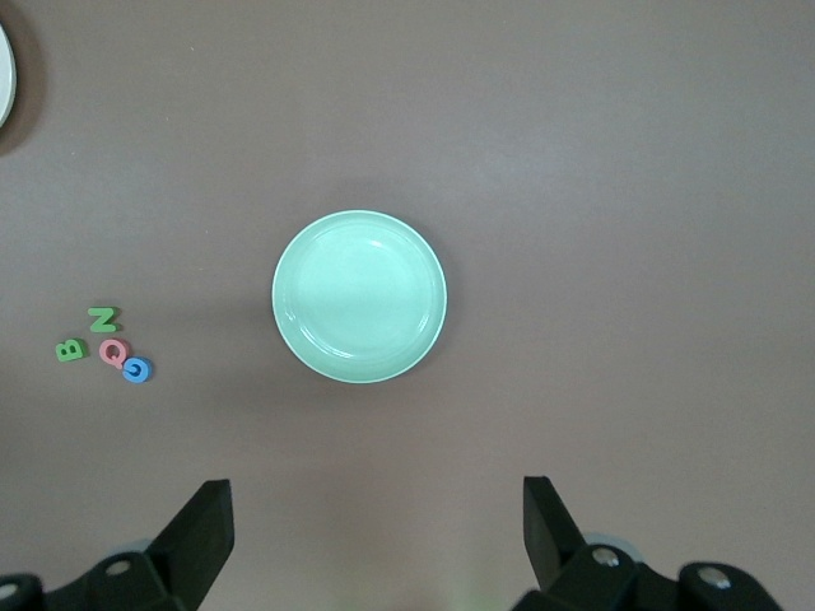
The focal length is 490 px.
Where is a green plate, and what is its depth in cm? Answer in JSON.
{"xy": [359, 295], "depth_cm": 58.0}
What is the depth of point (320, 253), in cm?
57.1
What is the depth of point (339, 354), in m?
0.58
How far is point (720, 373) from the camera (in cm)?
59.0
